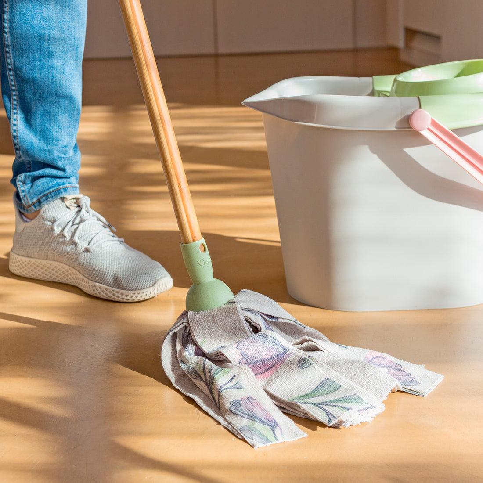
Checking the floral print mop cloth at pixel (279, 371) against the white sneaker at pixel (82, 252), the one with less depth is the floral print mop cloth.
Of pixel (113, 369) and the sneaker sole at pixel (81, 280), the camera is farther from the sneaker sole at pixel (81, 280).
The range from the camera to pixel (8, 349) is 46.5 inches.
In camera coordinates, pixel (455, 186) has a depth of 45.9 inches.
